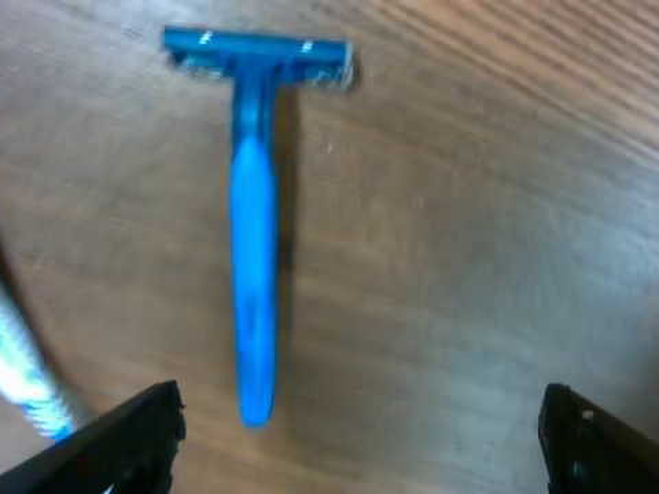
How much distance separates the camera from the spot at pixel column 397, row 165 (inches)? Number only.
4.9
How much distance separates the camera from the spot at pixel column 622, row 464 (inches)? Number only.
2.5
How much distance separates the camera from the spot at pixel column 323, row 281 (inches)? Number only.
5.4
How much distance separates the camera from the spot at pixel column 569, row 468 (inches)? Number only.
3.1
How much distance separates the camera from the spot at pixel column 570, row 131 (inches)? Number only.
4.7
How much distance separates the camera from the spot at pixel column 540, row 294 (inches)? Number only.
5.5
